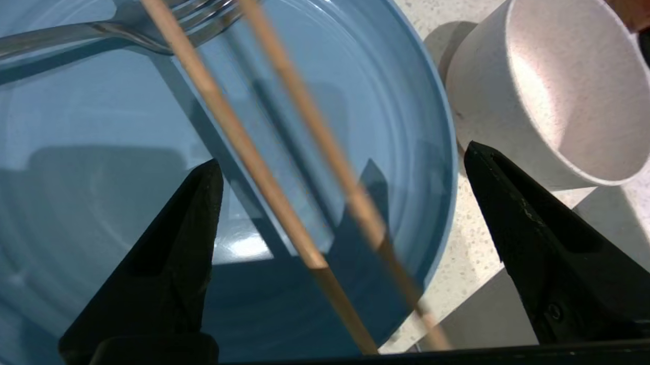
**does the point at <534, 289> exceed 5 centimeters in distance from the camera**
Yep

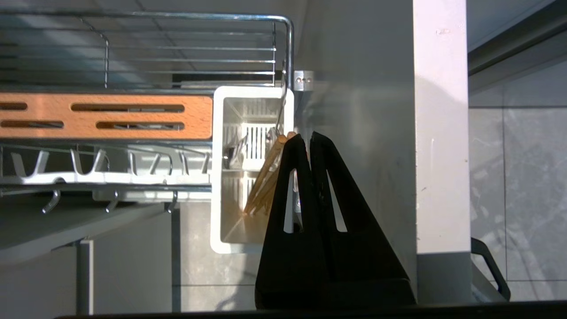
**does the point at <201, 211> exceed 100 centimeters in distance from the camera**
Nope

